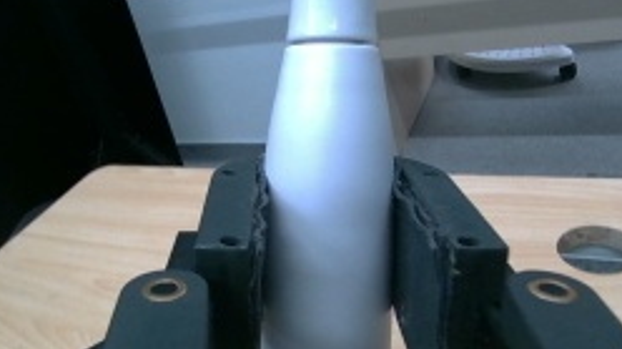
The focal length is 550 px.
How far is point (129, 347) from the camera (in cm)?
6.0
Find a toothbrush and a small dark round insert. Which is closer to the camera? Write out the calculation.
Toothbrush: pixel (327, 244), depth ~ 9.2 cm
Small dark round insert: pixel (598, 247), depth ~ 36.6 cm
Comparison: 9.2 < 36.6
Closer to the camera: toothbrush
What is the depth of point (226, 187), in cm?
9.2
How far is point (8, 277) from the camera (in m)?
0.521
